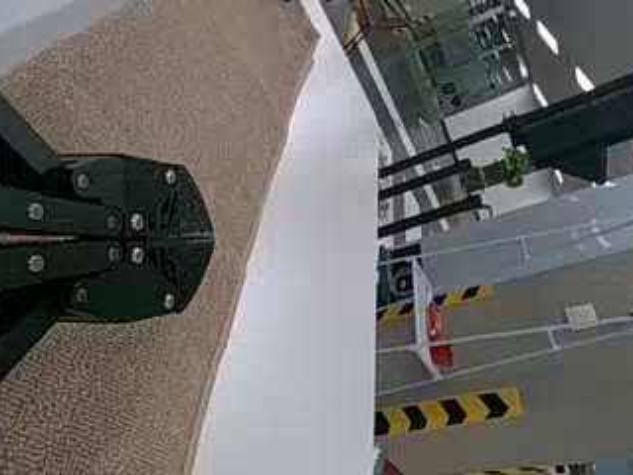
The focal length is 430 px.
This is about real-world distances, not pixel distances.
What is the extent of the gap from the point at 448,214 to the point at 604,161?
0.758m

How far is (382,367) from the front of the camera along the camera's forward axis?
89.86 inches

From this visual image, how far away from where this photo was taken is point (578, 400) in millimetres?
1738

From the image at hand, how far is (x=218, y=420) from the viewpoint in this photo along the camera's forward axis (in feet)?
0.840

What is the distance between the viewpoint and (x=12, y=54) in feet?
0.709

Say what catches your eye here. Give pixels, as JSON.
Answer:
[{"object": "towel", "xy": [159, 80]}]

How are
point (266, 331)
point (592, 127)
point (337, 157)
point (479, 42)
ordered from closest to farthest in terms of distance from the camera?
point (266, 331), point (337, 157), point (592, 127), point (479, 42)

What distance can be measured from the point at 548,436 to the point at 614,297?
2.424ft

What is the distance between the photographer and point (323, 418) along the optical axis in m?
0.354

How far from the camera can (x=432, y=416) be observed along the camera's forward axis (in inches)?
78.52

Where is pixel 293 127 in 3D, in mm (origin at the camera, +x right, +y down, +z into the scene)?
(-24, -123, 485)

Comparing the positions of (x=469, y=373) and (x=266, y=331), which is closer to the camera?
(x=266, y=331)

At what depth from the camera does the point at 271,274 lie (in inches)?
13.98

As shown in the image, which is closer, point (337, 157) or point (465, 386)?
point (337, 157)

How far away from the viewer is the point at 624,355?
1.682 metres

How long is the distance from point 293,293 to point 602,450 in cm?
241.2

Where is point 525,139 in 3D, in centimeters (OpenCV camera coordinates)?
(97.2, -45.7, 191.1)

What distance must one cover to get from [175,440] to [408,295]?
246.2 cm
